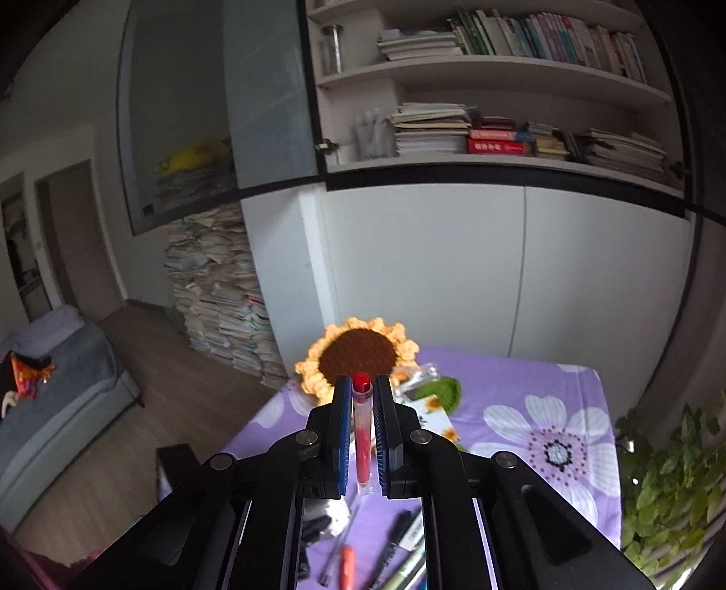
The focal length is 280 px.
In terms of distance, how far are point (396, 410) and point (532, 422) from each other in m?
0.380

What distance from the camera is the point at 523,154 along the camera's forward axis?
482 millimetres

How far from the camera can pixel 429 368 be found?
417 mm

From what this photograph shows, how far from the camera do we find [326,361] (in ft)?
1.516

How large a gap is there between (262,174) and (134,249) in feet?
8.747

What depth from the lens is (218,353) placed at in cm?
145.5

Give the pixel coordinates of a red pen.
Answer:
(362,436)

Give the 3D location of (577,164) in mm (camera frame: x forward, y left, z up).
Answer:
(423, -488, 327)

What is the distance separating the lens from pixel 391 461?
0.074 m

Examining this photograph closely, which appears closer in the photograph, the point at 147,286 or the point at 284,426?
the point at 284,426

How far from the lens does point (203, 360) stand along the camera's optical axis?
1.506 meters

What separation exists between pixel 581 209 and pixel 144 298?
3.590 m

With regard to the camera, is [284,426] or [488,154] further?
[488,154]

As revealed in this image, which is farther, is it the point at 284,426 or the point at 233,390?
the point at 233,390

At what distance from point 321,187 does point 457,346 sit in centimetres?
59.3

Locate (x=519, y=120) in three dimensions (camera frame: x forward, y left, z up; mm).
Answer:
(637, -509, 611)

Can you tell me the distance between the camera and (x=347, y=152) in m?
0.709

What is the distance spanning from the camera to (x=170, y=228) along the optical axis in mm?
1159
